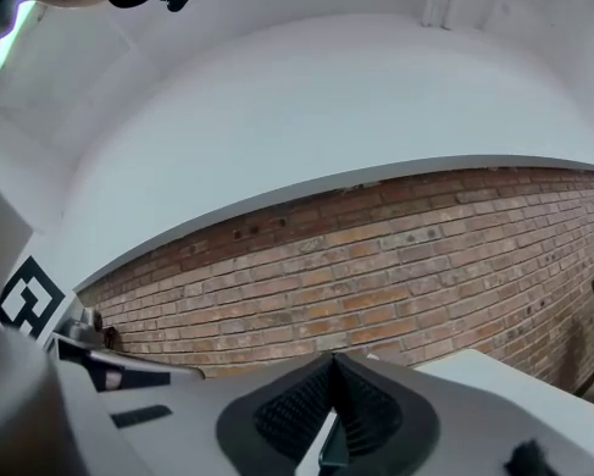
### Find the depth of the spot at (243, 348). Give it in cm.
63.6 centimetres

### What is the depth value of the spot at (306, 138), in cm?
62.8 centimetres

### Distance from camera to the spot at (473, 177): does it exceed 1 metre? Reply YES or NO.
NO

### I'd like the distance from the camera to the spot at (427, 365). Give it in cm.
42.6 centimetres

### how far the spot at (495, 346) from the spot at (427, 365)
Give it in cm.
31.3 centimetres

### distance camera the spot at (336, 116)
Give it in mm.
628 millimetres

